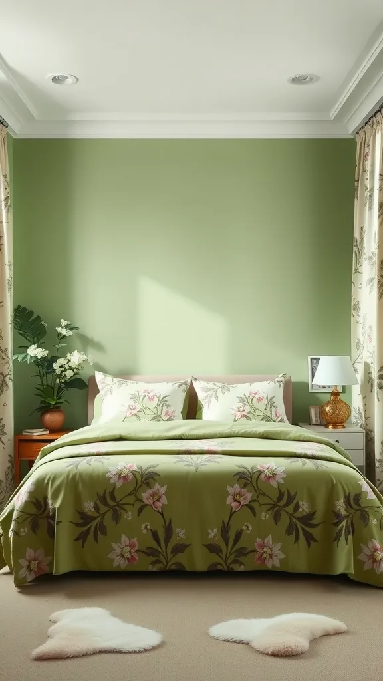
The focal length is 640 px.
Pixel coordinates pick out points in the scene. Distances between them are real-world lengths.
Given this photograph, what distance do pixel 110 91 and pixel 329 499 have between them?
320 centimetres

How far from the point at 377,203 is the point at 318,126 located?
3.46 ft

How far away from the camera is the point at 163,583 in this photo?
3.00 meters

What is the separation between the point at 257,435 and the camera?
3.66 meters

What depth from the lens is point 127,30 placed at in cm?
364

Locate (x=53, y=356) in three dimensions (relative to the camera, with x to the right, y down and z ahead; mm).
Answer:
(-1103, 125, 5082)

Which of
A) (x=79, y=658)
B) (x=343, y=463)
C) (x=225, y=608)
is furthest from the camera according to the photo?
(x=343, y=463)

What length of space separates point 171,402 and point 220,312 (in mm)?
918

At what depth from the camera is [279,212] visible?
5105 mm

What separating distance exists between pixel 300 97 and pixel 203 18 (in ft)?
4.41

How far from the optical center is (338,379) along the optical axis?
15.0 ft

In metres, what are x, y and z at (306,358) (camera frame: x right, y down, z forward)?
(0.92, 0.14, 5.10)

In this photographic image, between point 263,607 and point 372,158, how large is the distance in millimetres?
3230

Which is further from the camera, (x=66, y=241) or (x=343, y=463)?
(x=66, y=241)

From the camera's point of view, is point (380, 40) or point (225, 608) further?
point (380, 40)

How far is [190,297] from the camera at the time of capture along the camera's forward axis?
509 cm

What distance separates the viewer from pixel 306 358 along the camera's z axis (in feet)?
16.7

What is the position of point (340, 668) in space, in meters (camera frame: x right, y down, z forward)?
(0.51, 1.13, 2.20)

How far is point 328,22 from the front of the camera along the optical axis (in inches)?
140

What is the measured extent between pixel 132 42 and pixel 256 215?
1.77 meters

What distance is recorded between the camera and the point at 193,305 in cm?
509

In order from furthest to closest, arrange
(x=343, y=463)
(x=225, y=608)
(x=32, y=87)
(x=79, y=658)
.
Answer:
(x=32, y=87) → (x=343, y=463) → (x=225, y=608) → (x=79, y=658)

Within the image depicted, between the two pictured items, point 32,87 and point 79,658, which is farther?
point 32,87
